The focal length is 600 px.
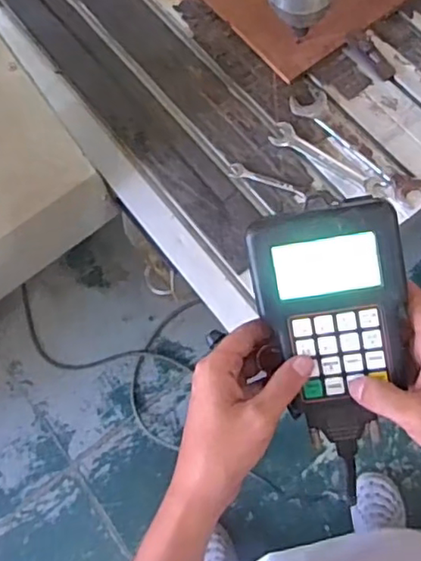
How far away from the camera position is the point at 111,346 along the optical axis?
162.6 centimetres

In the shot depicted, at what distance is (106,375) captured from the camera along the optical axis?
5.141 ft

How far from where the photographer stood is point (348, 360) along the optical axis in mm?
435

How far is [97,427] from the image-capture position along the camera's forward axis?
154.4 centimetres

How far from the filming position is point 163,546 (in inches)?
16.09

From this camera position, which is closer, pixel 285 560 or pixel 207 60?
pixel 285 560

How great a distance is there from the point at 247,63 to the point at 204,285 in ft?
1.214

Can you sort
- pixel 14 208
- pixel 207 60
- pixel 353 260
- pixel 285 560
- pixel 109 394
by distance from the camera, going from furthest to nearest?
pixel 109 394, pixel 207 60, pixel 14 208, pixel 285 560, pixel 353 260

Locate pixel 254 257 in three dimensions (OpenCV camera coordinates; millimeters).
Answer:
(32, -17, 426)

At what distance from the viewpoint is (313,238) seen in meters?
0.414

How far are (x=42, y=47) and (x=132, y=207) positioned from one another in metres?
0.341

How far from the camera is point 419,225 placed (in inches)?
62.55

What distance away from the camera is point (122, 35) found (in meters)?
0.994

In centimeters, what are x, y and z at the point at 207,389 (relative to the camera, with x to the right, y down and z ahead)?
(-0.1, 7.3, 42.4)

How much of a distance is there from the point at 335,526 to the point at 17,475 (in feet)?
2.494

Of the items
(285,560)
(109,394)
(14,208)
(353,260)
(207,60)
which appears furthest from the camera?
(109,394)

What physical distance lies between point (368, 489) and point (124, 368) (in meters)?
0.651

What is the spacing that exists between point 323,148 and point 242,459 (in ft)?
1.947

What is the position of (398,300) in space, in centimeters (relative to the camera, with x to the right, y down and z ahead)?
(13.3, 1.3, 41.7)

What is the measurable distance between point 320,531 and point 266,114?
0.983 m

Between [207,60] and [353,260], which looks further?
[207,60]

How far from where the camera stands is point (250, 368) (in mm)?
478
